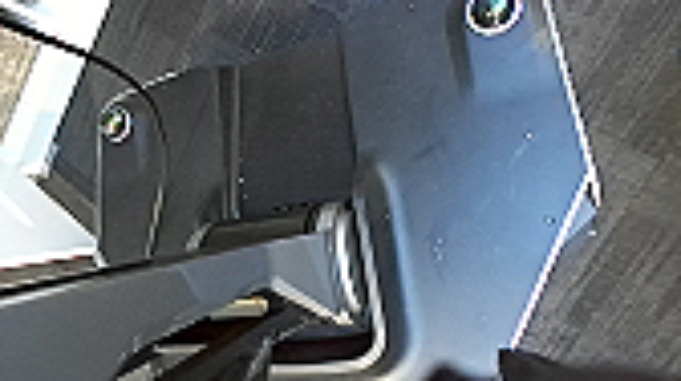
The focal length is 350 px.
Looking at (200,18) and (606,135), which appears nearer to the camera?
(606,135)

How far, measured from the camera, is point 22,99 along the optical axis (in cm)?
83.4

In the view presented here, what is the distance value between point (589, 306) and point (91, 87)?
1167mm

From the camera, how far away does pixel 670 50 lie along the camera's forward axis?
52.3cm

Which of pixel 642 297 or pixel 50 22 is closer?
pixel 642 297

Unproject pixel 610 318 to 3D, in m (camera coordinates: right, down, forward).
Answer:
(0.443, 0.198, 0.558)

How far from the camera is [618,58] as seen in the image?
0.546 metres

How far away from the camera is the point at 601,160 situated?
1.829 feet

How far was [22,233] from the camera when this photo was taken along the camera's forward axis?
715mm

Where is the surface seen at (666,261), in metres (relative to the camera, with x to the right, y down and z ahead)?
(0.509, 0.103, 0.532)

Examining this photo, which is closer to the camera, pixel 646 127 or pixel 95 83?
pixel 646 127

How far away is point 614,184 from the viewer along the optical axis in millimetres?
553

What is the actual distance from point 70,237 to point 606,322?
1051 millimetres

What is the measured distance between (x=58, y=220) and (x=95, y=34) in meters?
0.462

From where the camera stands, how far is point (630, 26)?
53.8 centimetres

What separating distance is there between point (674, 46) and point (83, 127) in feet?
3.971

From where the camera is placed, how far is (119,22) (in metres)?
0.865

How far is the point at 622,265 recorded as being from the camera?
1.809ft

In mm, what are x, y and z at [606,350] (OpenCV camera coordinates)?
(438, 250, 559)

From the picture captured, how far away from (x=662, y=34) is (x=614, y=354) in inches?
19.58

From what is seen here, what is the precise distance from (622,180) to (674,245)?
0.390ft
